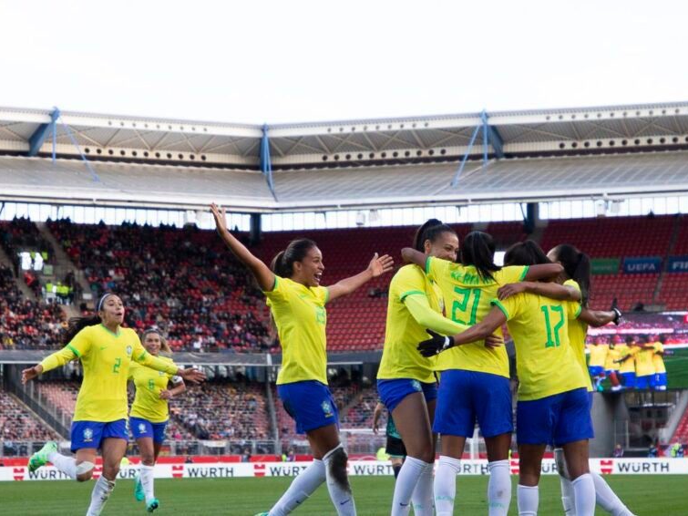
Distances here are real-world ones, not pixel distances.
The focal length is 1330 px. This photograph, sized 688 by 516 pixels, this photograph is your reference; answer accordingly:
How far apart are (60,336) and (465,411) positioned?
42960 mm

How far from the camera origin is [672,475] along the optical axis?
3550 cm

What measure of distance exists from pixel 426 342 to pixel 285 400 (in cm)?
200

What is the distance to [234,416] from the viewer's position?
5184cm

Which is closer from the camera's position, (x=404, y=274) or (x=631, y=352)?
(x=404, y=274)

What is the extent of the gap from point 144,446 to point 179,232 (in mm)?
43335

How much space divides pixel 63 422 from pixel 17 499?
83.8 ft

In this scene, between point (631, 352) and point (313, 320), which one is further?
point (631, 352)

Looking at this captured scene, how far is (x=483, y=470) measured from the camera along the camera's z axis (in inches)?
1541

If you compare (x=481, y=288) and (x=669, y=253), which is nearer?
(x=481, y=288)

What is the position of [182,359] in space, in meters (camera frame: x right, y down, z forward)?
(-6.32, 3.98, 52.06)

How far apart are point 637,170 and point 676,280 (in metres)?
5.07

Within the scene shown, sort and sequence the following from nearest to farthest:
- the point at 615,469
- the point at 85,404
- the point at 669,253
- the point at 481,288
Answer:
1. the point at 481,288
2. the point at 85,404
3. the point at 615,469
4. the point at 669,253

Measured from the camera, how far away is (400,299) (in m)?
10.5

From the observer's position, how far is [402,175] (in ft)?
188

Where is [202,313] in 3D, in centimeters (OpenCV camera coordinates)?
(-607, 237, 5712)

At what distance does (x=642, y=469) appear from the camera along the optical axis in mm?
39282

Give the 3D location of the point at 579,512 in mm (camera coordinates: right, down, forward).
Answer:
(1800, 1950, 10117)

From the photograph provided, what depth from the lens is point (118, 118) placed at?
5527 cm

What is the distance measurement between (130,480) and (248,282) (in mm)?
26972

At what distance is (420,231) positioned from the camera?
10.9 metres

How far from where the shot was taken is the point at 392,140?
58252mm

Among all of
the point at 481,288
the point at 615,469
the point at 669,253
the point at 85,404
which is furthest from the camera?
the point at 669,253
